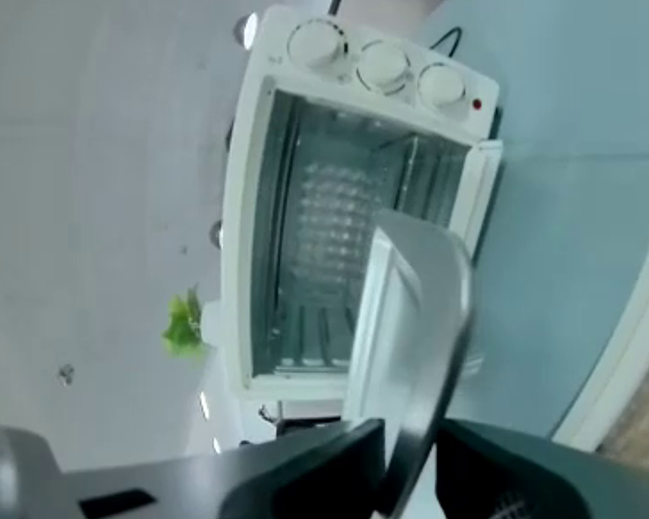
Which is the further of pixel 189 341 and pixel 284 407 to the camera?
pixel 284 407

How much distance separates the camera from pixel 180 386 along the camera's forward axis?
120.32 inches

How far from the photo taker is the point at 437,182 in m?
0.355

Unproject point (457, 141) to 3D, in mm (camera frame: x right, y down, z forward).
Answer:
(137, -134, 260)

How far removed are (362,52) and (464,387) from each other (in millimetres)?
362

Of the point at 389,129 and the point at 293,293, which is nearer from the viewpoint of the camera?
the point at 389,129

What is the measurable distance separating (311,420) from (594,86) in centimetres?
137.5

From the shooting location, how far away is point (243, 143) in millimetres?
242

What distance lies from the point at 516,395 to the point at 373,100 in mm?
304

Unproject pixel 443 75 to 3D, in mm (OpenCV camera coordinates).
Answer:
(99, -178, 214)

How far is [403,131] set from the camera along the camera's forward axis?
0.929ft

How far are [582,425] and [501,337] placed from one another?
0.111 metres

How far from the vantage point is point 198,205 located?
193.03 inches

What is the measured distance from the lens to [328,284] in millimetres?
553

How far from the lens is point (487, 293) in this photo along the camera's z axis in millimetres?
244

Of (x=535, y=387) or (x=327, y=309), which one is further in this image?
(x=327, y=309)

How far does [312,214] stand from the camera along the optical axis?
513 mm

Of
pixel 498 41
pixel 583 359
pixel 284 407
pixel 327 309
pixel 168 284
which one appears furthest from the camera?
pixel 168 284

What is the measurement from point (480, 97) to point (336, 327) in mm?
396

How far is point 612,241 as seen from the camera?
115 mm

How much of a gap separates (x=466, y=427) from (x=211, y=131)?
562.4cm

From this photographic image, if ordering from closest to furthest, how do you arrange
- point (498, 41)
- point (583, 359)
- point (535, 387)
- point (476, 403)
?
1. point (583, 359)
2. point (535, 387)
3. point (476, 403)
4. point (498, 41)

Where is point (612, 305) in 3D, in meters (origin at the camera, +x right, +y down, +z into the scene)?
(0.184, 0.027, 0.108)
